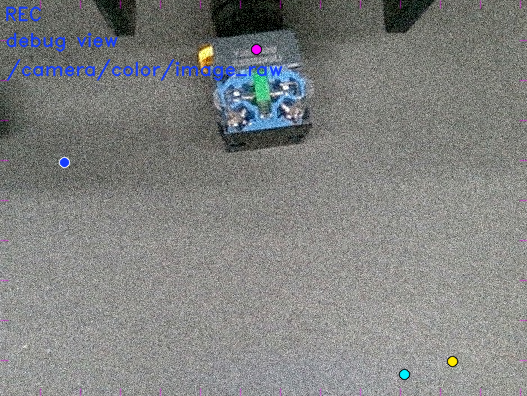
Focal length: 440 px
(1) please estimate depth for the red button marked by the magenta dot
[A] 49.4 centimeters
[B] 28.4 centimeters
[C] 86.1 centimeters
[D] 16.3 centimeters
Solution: D
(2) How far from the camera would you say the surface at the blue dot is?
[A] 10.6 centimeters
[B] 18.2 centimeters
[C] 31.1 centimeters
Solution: B
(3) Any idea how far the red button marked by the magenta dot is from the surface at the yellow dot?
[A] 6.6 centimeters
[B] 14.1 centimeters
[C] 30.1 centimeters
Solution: B
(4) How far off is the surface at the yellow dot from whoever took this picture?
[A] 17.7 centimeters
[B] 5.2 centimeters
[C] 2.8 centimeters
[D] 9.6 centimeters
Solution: A
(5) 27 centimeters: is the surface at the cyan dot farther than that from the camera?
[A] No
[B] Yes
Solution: A
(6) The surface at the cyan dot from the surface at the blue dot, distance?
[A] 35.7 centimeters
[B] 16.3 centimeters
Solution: B
